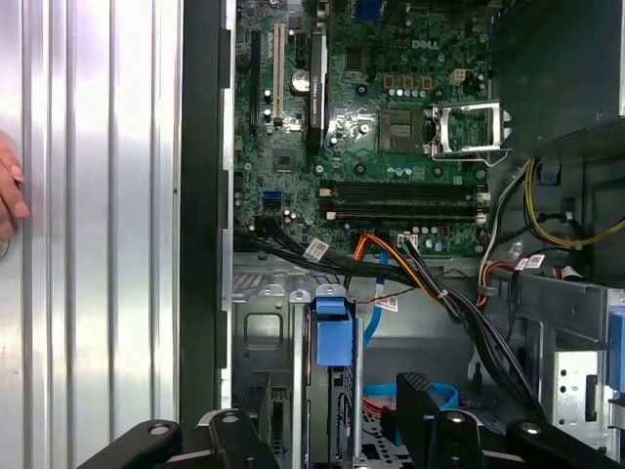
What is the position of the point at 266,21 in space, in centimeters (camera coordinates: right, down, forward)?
(-4.1, -20.2, 35.8)

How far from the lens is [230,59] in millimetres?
208

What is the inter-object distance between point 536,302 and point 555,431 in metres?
0.22

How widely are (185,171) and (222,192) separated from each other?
0.02 meters

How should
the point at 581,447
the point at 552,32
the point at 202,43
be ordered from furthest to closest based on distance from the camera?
the point at 552,32 > the point at 202,43 > the point at 581,447

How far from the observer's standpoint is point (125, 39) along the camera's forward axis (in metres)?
0.37

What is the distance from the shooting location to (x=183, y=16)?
201 millimetres

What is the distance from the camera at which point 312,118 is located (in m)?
0.29

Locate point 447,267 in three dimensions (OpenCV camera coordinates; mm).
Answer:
(136, 28, 381)

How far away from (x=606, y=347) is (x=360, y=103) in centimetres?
27.0

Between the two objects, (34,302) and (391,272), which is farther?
(34,302)

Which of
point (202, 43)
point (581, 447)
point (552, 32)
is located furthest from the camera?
point (552, 32)

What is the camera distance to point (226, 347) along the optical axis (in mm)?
211

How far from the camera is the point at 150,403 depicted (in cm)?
37.5

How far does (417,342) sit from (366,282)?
0.368ft

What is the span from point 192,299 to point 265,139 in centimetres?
20.1

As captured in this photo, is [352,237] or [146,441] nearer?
[146,441]

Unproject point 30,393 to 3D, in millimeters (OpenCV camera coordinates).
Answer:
(-269, 148, 368)

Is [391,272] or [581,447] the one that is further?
[391,272]

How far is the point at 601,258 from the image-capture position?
364mm

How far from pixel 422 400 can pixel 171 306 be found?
30.4cm

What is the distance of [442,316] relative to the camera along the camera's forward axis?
39.3 centimetres

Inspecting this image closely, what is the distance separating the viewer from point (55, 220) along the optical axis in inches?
14.45
